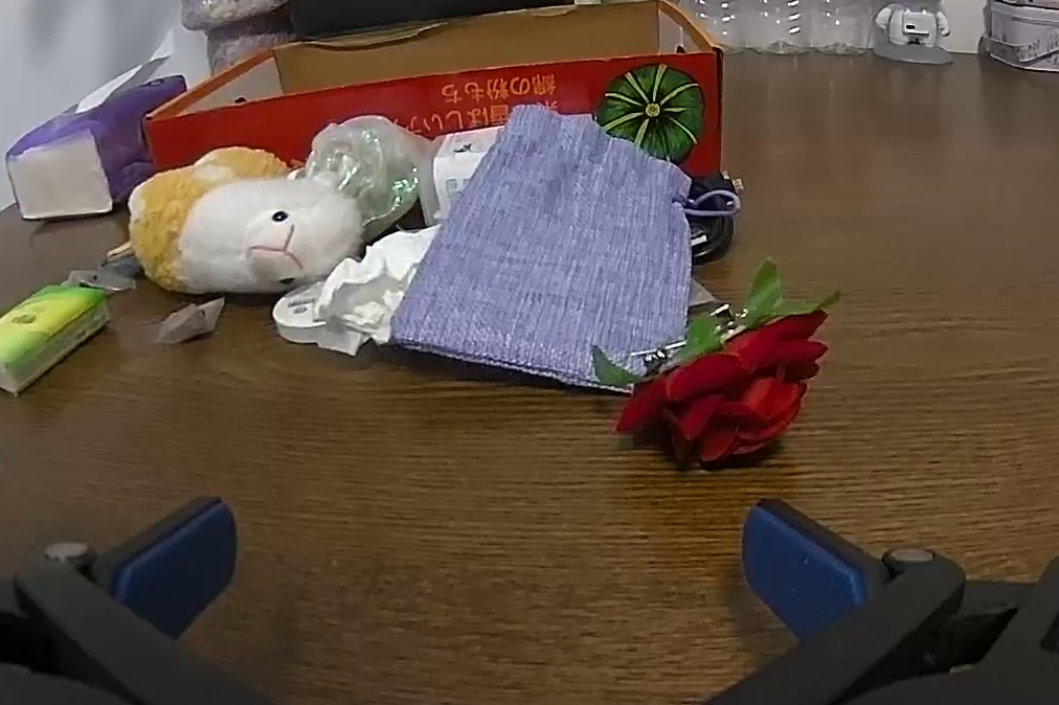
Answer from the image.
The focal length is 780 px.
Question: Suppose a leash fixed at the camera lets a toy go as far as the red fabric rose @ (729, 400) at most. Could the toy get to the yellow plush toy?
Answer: no

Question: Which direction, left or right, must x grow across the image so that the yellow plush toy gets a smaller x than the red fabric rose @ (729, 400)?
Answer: right

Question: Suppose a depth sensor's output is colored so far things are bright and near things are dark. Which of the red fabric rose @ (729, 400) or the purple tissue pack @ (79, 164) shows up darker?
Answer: the red fabric rose

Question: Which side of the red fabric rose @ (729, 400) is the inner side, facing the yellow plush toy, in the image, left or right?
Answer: left

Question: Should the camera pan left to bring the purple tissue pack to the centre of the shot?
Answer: yes

